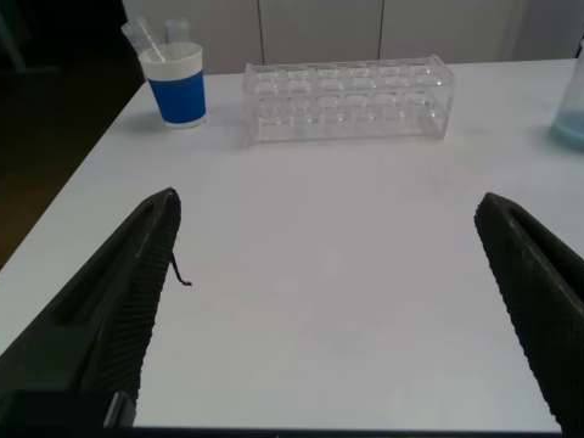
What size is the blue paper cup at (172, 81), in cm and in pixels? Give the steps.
Physical span ≈ 10.4 cm
Endpoints: (170, 44), (175, 127)
Apparent span = √((175 − 170)² + (127 − 44)²) = 83 px
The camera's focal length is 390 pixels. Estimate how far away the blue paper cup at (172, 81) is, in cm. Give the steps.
Depth = focal length × physical span ÷ apparent span = 390 × 10.4 ÷ 83 = 48.9 cm
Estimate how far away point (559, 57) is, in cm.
119.1
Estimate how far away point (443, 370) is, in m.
0.26
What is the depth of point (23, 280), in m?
0.33
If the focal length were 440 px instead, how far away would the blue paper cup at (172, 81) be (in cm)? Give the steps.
Depth = focal length × physical span ÷ apparent span = 440 × 10.4 ÷ 83 = 55.1 cm
